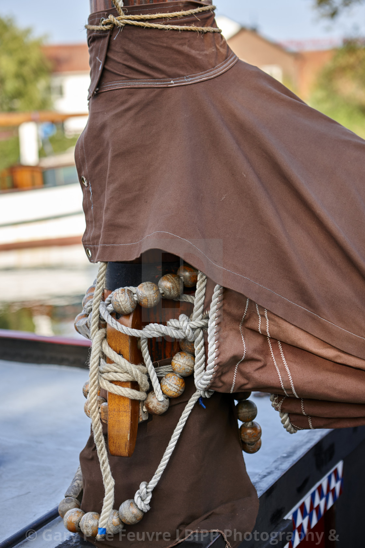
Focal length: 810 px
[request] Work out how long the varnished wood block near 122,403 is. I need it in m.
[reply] Approx. 0.28 metres.
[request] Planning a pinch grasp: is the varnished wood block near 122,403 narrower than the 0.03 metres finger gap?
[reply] No.
